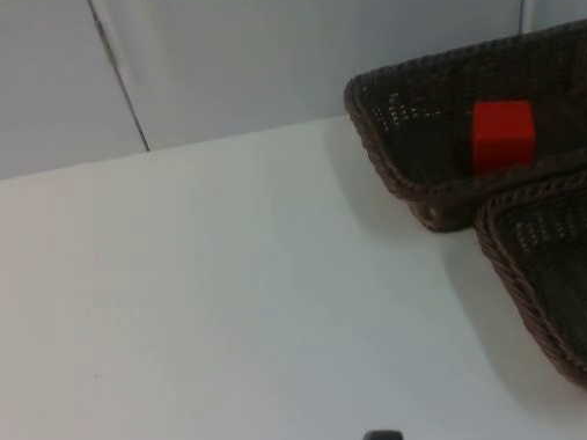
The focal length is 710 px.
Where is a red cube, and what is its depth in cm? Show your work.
Location: (503, 123)
Opposite edges: (472, 137), (534, 137)
Size in pixels = 534 − 472 = 62 px
Physical size ≈ 5.1 cm
Distance = focal length × physical size ÷ size in pixels = 710 × 5.1 ÷ 62 = 58.4 cm
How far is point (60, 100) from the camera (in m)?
0.676
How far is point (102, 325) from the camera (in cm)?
58.2
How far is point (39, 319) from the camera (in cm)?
59.1
